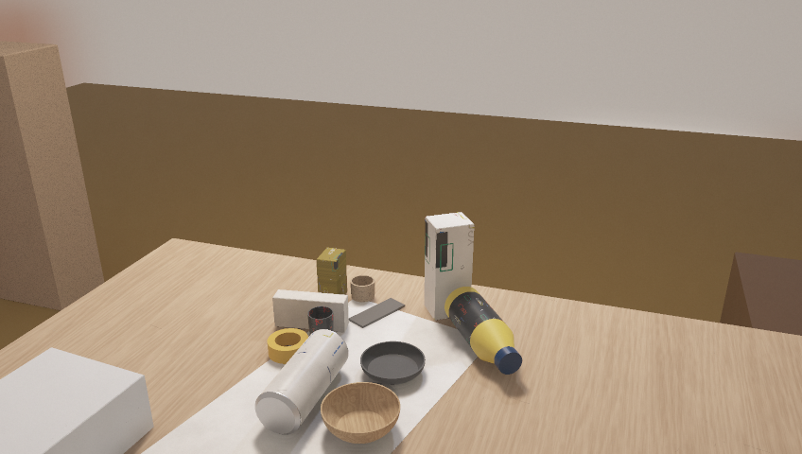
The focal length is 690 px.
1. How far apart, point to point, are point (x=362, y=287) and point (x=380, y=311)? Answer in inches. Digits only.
1.8
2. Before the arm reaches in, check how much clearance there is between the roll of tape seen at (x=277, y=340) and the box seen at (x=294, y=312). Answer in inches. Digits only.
1.1
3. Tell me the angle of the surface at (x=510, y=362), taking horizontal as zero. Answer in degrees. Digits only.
90
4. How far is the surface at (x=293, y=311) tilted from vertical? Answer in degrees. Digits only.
0
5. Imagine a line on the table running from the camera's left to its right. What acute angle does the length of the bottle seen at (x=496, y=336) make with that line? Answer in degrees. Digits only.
72
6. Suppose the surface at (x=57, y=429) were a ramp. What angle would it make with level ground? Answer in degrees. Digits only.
0
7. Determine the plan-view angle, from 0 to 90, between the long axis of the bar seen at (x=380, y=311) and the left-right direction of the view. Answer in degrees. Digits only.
45
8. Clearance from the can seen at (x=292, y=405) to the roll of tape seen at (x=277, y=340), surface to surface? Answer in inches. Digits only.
0.5
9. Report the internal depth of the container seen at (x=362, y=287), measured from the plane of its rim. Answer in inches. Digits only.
0.9
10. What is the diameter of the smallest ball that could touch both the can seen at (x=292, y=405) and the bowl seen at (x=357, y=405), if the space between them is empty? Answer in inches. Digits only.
0.4
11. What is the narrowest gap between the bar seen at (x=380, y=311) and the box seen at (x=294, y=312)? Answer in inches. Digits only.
0.2
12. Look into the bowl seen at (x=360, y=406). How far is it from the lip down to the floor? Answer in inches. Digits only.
1.0
